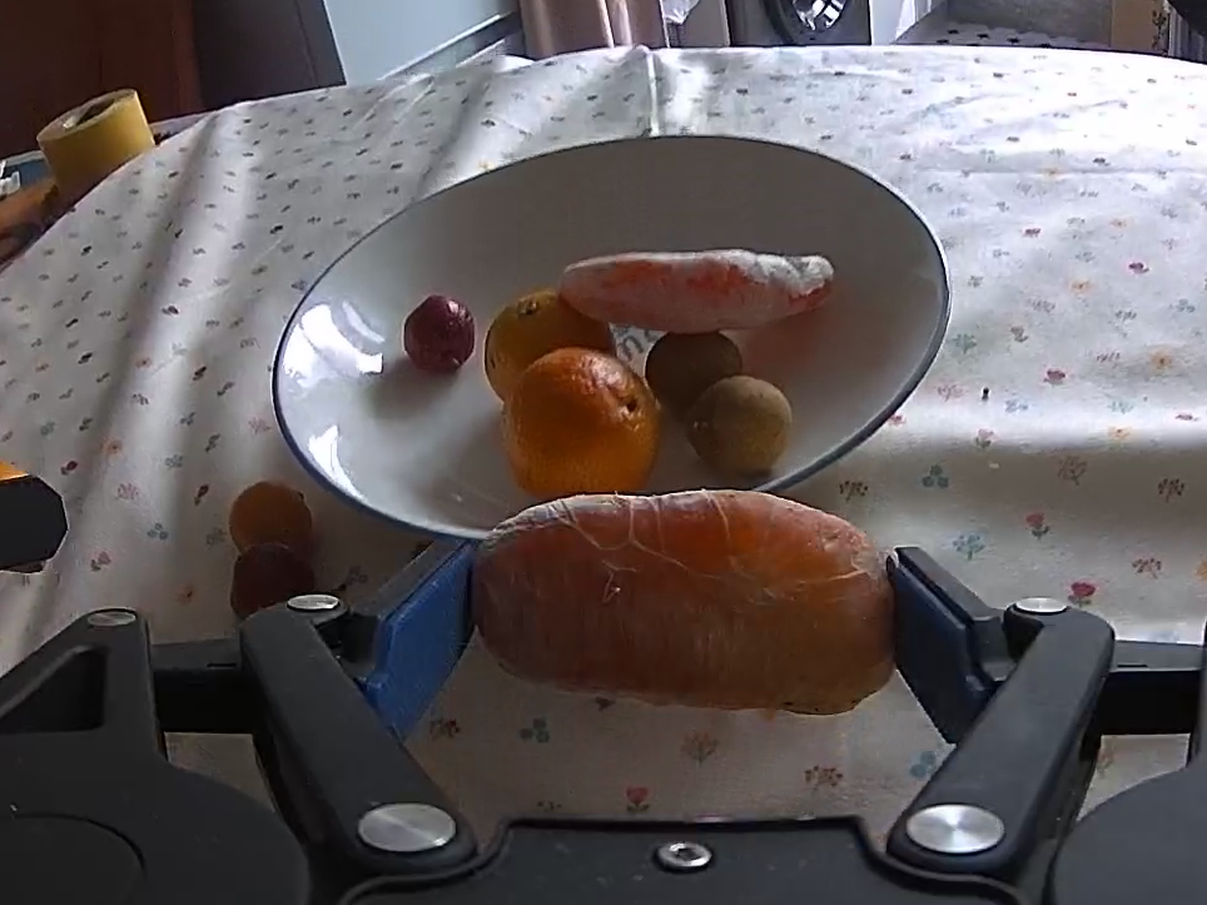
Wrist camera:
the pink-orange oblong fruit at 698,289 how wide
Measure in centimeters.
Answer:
approx. 2.3 centimeters
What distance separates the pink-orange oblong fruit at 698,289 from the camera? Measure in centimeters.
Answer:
approx. 25.3 centimeters
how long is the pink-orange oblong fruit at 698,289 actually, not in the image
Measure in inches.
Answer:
approx. 3.2 inches
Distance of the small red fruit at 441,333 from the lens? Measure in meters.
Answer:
approx. 0.297 meters
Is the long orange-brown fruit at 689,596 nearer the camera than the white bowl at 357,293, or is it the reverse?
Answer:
the long orange-brown fruit
